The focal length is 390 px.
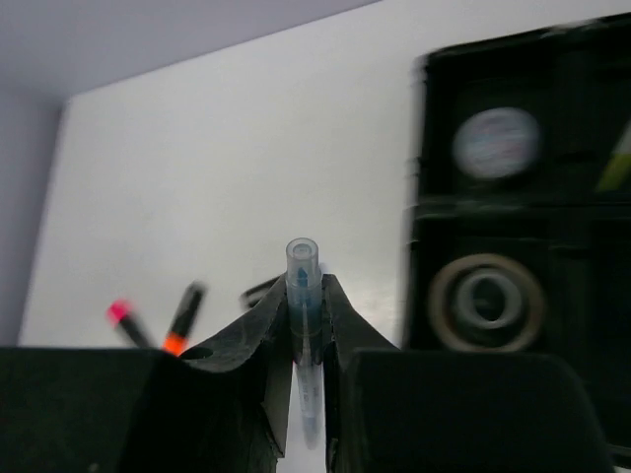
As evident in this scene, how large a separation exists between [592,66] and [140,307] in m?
0.613

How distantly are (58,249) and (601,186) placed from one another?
32.57 inches

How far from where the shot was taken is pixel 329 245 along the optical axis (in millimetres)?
446

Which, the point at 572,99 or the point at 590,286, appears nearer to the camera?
the point at 590,286

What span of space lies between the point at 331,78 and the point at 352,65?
0.100ft

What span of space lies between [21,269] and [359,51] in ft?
2.416

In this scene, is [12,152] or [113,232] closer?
[113,232]

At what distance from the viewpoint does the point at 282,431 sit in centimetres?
11.7

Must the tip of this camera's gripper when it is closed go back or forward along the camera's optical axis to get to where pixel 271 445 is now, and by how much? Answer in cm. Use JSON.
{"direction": "back", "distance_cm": 6.1}

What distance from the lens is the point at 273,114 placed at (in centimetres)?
52.8

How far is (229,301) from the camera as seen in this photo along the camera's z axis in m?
0.499

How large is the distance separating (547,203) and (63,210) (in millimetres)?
806

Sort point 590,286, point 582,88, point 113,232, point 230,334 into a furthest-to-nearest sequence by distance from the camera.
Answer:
point 113,232
point 582,88
point 590,286
point 230,334

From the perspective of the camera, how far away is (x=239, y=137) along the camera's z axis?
1.803 feet

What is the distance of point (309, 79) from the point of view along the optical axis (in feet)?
1.677

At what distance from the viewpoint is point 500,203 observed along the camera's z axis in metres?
0.293

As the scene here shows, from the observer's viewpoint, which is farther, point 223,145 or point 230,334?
point 223,145

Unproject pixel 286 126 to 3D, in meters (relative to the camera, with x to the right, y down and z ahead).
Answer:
(-0.050, -0.142, 0.513)

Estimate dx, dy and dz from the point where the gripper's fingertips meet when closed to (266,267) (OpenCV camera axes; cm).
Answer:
(-6.6, 2.3, 33.3)

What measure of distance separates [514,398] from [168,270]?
1.923 ft

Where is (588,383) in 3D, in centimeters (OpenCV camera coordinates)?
(19.6, 11.1, 28.4)

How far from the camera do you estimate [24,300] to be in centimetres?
73.7

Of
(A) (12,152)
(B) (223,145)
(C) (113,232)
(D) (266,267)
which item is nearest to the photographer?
(D) (266,267)

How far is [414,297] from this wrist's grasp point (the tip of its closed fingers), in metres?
0.188

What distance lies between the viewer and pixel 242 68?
0.576 meters

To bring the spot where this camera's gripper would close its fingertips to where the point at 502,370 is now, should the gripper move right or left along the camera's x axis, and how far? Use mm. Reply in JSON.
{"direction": "right", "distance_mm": 21}

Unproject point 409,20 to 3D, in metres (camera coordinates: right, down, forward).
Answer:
(0.101, -0.254, 0.456)
